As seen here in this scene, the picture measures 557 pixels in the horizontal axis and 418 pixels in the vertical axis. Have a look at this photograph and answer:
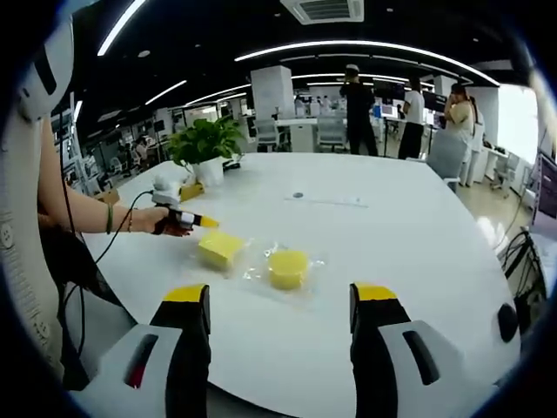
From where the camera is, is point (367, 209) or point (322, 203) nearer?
point (367, 209)

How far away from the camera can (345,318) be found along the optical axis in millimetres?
258

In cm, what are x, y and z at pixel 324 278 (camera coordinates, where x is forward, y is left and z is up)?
(34.4, -8.9, -14.7)

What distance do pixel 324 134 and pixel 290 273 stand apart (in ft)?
10.500

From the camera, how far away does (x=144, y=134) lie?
4418mm

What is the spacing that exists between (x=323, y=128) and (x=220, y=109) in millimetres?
3932

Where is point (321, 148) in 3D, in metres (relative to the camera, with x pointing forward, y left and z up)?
(3.350, -0.794, 1.099)

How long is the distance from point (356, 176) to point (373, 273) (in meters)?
0.536

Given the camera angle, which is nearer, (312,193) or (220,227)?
(220,227)

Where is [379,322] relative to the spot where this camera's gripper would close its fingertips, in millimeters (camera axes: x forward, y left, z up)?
(-68, -33, 4)

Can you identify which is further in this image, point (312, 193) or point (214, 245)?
point (312, 193)

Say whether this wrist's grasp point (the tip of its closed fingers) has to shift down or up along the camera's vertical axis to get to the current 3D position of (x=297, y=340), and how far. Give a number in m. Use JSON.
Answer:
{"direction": "down", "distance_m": 0.163}

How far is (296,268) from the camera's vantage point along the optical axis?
33.0 centimetres

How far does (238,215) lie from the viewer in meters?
0.590

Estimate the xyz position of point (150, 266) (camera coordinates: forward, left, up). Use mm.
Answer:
(400, 365, -172)

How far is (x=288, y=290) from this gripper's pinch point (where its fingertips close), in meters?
0.230

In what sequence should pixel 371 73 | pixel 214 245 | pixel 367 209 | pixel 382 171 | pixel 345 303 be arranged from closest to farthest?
pixel 345 303 → pixel 214 245 → pixel 367 209 → pixel 382 171 → pixel 371 73

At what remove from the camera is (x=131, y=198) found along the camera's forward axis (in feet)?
2.912

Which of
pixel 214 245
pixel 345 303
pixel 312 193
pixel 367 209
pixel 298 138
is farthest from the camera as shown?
pixel 298 138

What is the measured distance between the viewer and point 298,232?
0.480 m

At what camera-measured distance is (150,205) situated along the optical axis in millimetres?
742

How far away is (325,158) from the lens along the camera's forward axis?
1.024 metres

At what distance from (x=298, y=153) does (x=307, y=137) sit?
86.46 inches

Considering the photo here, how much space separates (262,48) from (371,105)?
2773mm

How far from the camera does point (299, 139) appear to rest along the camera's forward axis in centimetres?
320.8

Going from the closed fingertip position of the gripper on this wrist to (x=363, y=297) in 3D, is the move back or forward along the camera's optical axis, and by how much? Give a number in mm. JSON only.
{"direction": "back", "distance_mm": 45}

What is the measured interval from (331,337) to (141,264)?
0.523 metres
